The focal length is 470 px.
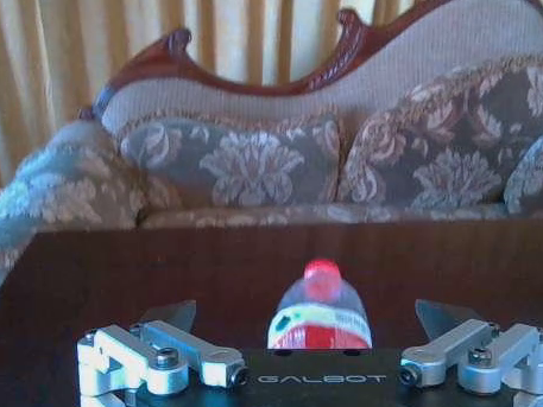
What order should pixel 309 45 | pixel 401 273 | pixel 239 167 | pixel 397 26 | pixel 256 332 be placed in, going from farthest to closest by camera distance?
pixel 309 45, pixel 397 26, pixel 239 167, pixel 401 273, pixel 256 332

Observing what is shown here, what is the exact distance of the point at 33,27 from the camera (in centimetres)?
196.4

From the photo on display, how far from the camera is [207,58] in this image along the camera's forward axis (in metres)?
2.105

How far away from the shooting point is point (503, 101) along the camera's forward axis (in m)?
1.453

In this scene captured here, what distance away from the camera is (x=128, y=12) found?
1.981m

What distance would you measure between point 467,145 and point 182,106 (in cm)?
92.4

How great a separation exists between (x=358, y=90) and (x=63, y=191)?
40.27 inches

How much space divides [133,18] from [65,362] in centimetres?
192.8

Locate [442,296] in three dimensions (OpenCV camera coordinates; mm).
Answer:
(155, 84, 419)

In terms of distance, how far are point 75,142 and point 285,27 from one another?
111.6 centimetres

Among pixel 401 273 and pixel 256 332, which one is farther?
pixel 401 273

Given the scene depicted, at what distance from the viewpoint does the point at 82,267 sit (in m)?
0.451

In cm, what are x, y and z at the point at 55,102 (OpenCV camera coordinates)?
(-96.7, -45.4, 211.1)

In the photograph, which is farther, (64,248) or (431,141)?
(431,141)

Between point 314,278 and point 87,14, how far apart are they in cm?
197.8

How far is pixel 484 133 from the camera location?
1.473 meters

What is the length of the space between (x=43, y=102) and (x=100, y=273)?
195.0 centimetres

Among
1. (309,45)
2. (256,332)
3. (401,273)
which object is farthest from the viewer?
(309,45)

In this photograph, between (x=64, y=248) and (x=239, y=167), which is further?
(x=239, y=167)

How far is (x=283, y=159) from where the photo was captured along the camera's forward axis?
4.773 feet

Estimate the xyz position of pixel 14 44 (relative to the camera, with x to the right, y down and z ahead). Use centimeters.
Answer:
(-107.8, -67.1, 197.9)

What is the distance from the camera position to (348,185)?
1.500 metres

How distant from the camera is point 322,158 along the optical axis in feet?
4.873
